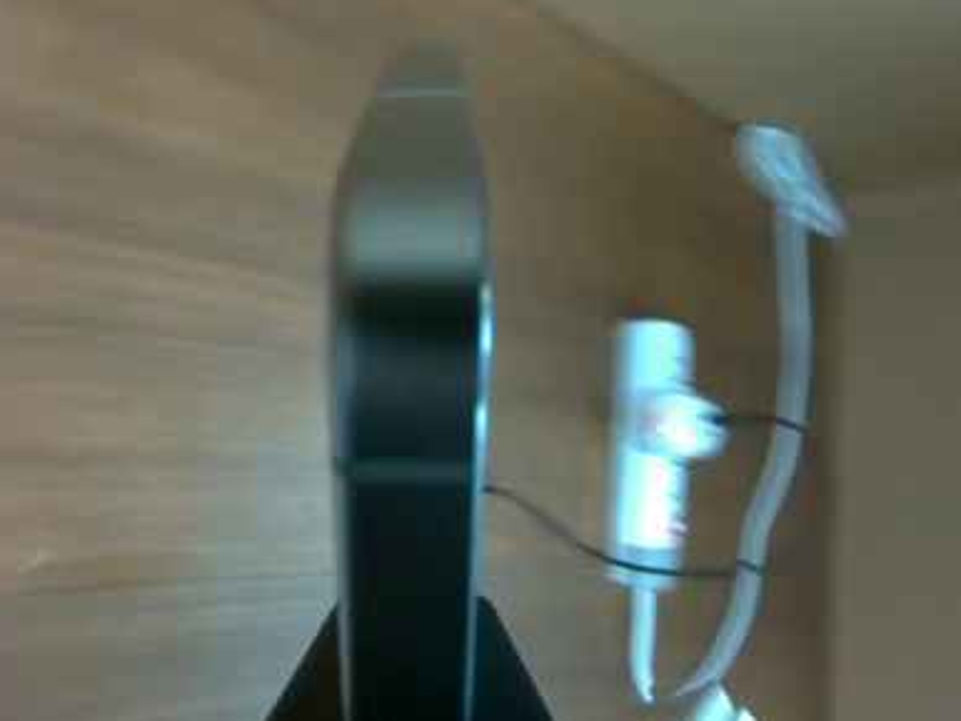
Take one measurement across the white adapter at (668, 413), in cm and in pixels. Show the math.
Real size ≈ 18.9 cm
Opposite edges: (663, 567), (672, 323)
Size in pixels = √((672 − 663)² + (567 − 323)²) = 244 px
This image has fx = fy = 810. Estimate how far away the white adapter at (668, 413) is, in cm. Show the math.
Depth = focal length × real size / size in pixels = 810 × 18.9 / 244 = 62.7 cm
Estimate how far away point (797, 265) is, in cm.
85.9
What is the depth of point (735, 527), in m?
0.746
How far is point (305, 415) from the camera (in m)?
0.438
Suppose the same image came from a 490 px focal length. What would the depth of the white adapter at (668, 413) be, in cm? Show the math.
Depth = focal length × real size / size in pixels = 490 × 18.9 / 244 = 38.0 cm
